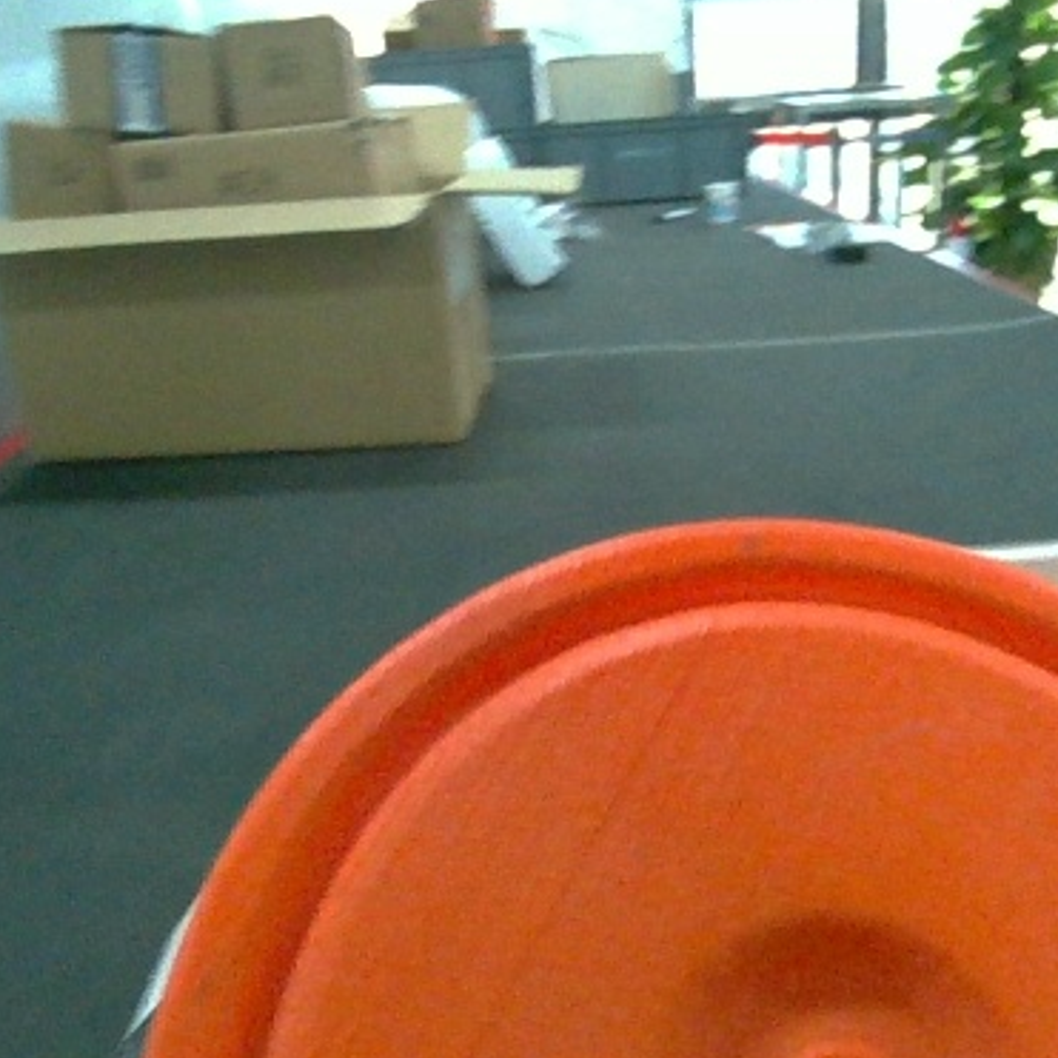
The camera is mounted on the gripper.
Given the orange round disc and the box at pixel (x=292, y=69), return the one farther from the camera.
Answer:
box
How far from the box at pixel (x=292, y=69) is the orange round disc at pixel (x=742, y=854) in inches? Digits only.
Answer:
45.6
Next: overall length of the box at pixel (x=292, y=69). In inches, please. Digits only.
Answer:
5.2
